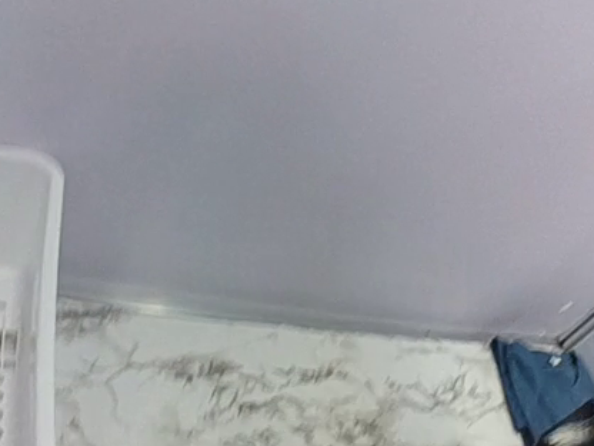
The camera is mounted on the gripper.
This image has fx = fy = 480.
<question>Which of these two is further from the camera: the surface at (102, 50), the surface at (313, 400)?</question>
<answer>Seen from the camera, of the surface at (102, 50) and the surface at (313, 400) the further one is the surface at (313, 400).</answer>
<question>Which of these two is further from the camera: the surface at (353, 383), the surface at (554, 316)?</question>
<answer>Seen from the camera, of the surface at (353, 383) and the surface at (554, 316) the further one is the surface at (554, 316).</answer>
<question>Which of these two is further from the camera: the surface at (112, 200), the surface at (296, 360)?</question>
<answer>Seen from the camera, of the surface at (112, 200) and the surface at (296, 360) the further one is the surface at (296, 360).</answer>
<question>In this picture, how far from the camera is the surface at (62, 323)?</question>
<answer>The distance between the lens and the surface at (62, 323) is 47.7 centimetres.</answer>
<question>What's the distance between the surface at (296, 360) and the surface at (62, 323)?</question>
<answer>A string stretched from the surface at (296, 360) to the surface at (62, 323) would measure 28.2 centimetres.</answer>
<question>how far is it the surface at (554, 316) to the surface at (112, 200)</question>
<answer>Measured point to point, the surface at (554, 316) and the surface at (112, 200) are 78.8 centimetres apart.</answer>
